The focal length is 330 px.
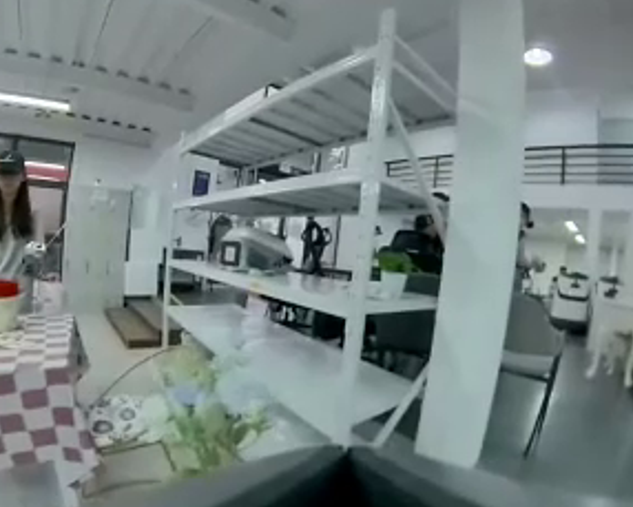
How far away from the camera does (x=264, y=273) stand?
5.816 feet

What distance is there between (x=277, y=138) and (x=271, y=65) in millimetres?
1079

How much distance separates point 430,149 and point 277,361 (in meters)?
6.36

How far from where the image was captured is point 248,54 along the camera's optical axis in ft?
9.26

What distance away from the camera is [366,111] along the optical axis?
5.018ft

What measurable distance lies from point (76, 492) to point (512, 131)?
2090 millimetres

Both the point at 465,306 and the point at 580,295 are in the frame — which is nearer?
the point at 465,306

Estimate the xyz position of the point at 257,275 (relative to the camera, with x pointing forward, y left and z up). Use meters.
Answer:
(1.677, 0.297, -0.110)

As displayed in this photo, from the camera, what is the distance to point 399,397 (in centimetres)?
130.5

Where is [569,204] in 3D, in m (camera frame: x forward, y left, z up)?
(5.409, -4.822, 1.022)

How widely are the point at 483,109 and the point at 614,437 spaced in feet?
6.79

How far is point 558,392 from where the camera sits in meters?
2.17

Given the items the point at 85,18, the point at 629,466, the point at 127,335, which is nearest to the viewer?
the point at 629,466

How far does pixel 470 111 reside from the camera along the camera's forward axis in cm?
121.6

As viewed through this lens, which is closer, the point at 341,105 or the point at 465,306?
the point at 465,306

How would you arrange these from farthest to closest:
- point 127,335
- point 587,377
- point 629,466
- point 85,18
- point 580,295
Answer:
point 580,295 → point 127,335 → point 587,377 → point 85,18 → point 629,466

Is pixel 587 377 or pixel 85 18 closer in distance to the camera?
pixel 85 18

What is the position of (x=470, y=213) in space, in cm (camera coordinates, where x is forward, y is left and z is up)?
(119.6, -58.3, 15.9)

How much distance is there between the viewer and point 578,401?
1.96 meters

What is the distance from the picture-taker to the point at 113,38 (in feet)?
8.30

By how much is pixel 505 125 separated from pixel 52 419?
189.6 cm

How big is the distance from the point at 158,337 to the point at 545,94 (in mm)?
8220

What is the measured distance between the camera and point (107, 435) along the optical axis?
0.98 metres
